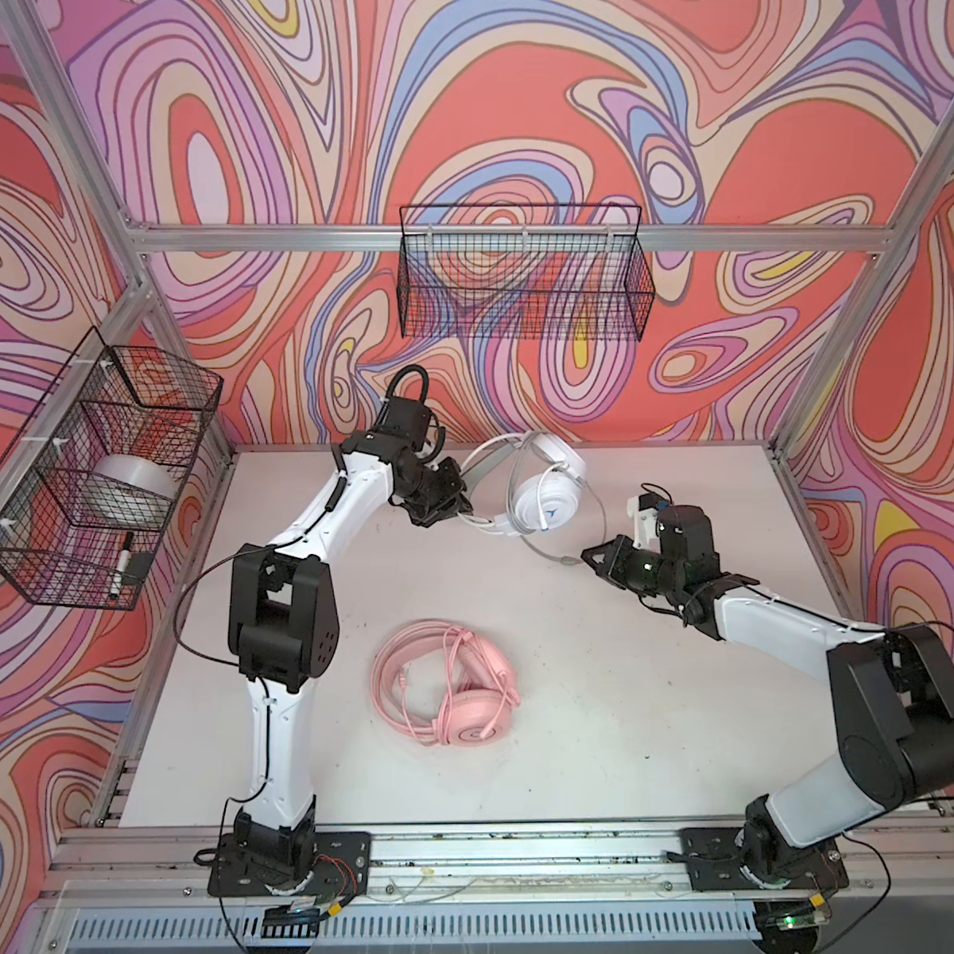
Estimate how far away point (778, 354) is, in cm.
113.7
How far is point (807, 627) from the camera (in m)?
0.55
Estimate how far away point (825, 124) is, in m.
0.84
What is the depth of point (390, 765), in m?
0.83
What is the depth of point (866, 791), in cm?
48.6
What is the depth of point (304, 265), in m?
0.98
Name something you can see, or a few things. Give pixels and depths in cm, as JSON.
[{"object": "pink headphones", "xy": [482, 703], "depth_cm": 79.4}, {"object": "grey tape roll", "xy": [148, 476], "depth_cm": 75.1}]
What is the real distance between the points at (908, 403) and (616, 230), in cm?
53.4
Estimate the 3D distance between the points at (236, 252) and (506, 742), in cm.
88.7
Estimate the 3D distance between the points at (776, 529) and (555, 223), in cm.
68.9
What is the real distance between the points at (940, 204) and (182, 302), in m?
1.22
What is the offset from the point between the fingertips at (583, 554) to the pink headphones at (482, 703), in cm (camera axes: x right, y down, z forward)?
-16.3, 19.1, -13.2
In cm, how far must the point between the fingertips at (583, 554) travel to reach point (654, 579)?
14.6
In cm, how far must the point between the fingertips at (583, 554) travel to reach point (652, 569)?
14.9
